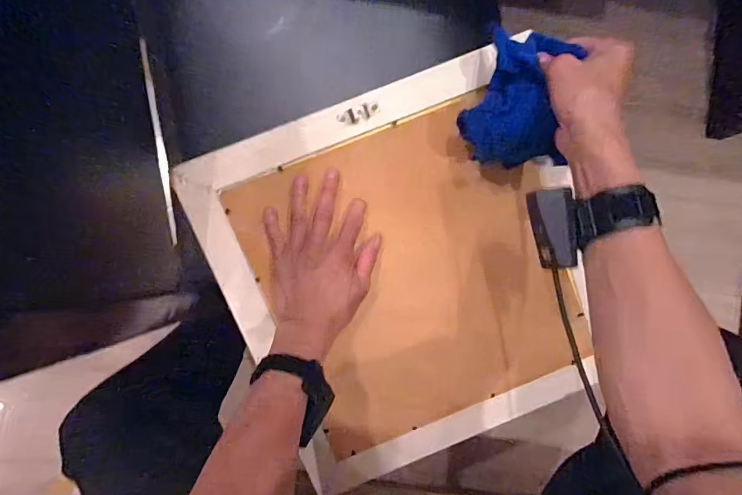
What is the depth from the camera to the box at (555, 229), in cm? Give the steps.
Opposite edges: (549, 188), (557, 270)
Real size across the view ≈ 7.0 cm
Apparent size = √((557 − 549)² + (270 − 188)²) = 82 px
Focal length ≈ 420 px
Distance from the camera = focal length × real size / apparent size = 420 × 7.0 / 82 = 35.9 cm
